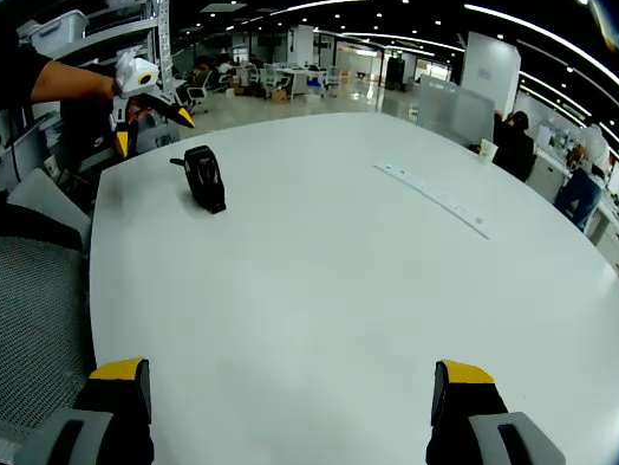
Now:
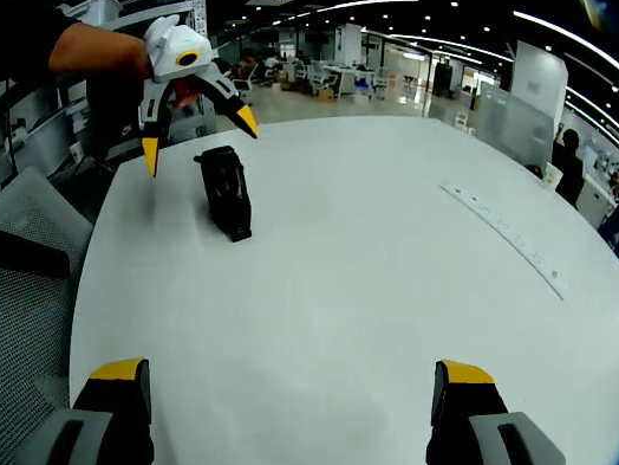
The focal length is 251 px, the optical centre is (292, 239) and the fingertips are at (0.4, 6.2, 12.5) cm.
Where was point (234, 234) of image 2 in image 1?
[214, 208]
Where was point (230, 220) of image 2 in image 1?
[210, 198]
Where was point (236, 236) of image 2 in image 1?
[216, 208]
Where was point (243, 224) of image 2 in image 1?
[220, 199]
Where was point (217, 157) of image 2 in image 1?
[196, 153]
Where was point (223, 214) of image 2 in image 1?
[204, 195]
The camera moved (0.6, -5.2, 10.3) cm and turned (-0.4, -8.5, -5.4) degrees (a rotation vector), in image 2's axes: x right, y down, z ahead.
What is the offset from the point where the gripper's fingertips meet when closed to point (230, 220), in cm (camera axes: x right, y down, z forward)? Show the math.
Same point in image 1: (210, 198)
Lens distortion: too large to triangulate
Depth ≈ 27.6 cm
Right of the camera = (x - centre x) * depth / focal length = (230 - 292) * 27.6 / 251 = -6.8 cm
Down from the camera = (y - centre y) * depth / focal length = (220 - 239) * 27.6 / 251 = -2.1 cm
From the fingertips = (right, down, depth) - fingertips = (-6.8, -2.1, 27.6) - (0.4, 6.2, 12.5) = (-7.2, -8.3, 15.1) cm
Between the fingers? no
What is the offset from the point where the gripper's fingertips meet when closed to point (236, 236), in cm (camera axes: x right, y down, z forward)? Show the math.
Same point in image 1: (216, 208)
Lens distortion: small
Without the rotation = (216, 208) rotated by (0.4, 8.5, 5.4) degrees = (258, 202)
Disparity in y = 202 - 236 = -34 px
Pixels from centre = 202 - 239 = -37 px
Depth = (focal length * move down - pixels from centre * move ahead) / disparity = (251 * (-5.2) - (-37) * 10.3) / (-34) = (-1305.2 - (-381.1)) / (-34) = -924.1 / (-34) = 27.2 cm
Right of the camera = (x - centre x) * depth / focal length = (236 - 292) * 27.2 / 251 = -6.1 cm
Down from the camera = (y - centre y) * depth / focal length = (236 - 239) * 27.2 / 251 = -0.3 cm
From the fingertips = (right, down, depth) - fingertips = (-6.1, -0.3, 27.2) - (0.4, 6.2, 12.5) = (-6.5, -6.5, 14.7) cm
Between the fingers? no
